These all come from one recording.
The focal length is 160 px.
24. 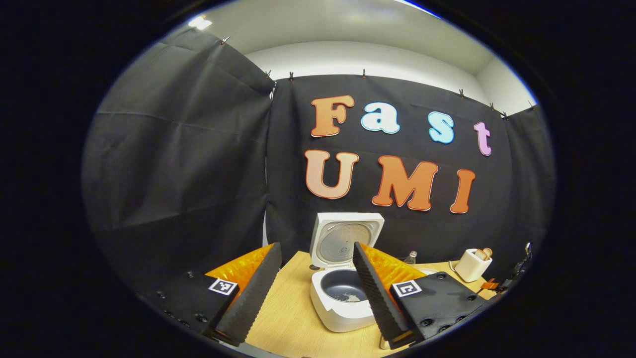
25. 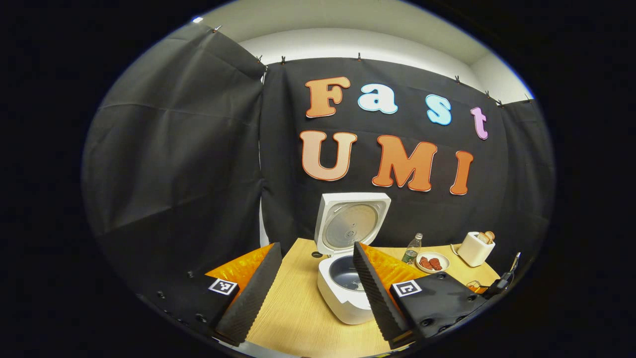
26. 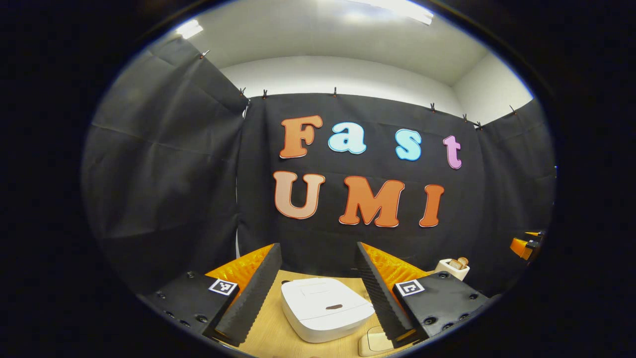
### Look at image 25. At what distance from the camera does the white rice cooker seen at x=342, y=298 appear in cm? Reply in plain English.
Close to 28.9cm.

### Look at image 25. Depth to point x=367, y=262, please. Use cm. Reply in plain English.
10.5cm or so.

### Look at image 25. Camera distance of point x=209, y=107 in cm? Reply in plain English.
Roughly 52.2cm from the viewpoint.

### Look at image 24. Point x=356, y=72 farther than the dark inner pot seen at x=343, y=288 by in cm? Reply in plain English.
The gap is 42.5cm.

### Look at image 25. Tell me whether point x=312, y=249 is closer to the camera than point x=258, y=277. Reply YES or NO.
NO

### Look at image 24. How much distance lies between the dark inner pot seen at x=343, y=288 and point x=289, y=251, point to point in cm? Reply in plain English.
I get 67.4cm.

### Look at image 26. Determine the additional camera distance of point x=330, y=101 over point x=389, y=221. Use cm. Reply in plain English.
Roughly 17.4cm farther from the camera.

